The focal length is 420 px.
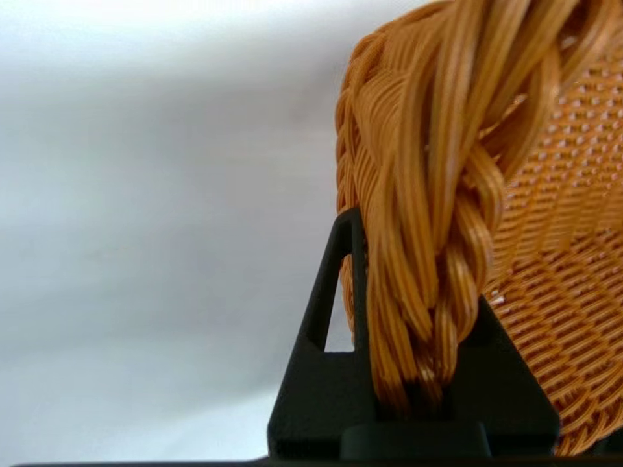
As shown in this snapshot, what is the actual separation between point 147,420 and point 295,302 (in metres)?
0.097

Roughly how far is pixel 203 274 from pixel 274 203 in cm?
4.9

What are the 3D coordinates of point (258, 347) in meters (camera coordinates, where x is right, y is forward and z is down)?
(-0.029, 0.240, 0.064)

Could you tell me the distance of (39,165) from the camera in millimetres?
168

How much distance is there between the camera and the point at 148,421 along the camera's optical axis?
0.746 ft

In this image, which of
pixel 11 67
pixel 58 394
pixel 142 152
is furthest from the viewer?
pixel 58 394

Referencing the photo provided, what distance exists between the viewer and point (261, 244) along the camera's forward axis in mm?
217

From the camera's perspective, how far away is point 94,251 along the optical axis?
187 millimetres

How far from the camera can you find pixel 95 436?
0.218 metres

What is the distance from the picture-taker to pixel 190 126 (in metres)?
0.184

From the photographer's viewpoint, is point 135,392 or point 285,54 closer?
point 285,54

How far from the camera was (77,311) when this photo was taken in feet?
0.631

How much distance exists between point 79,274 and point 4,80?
77 mm

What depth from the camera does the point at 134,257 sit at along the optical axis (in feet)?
0.635

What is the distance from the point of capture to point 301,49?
7.49 inches

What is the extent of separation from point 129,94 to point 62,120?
0.025 m

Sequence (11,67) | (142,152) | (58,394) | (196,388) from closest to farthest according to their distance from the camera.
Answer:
1. (11,67)
2. (142,152)
3. (58,394)
4. (196,388)

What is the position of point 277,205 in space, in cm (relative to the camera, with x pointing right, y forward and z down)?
(-1.6, 21.3, -1.4)

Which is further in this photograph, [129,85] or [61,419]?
[61,419]

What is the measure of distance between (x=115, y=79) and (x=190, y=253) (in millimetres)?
79

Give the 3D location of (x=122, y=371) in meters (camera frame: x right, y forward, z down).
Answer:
(-0.090, 0.211, 0.067)

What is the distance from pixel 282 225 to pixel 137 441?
0.137m
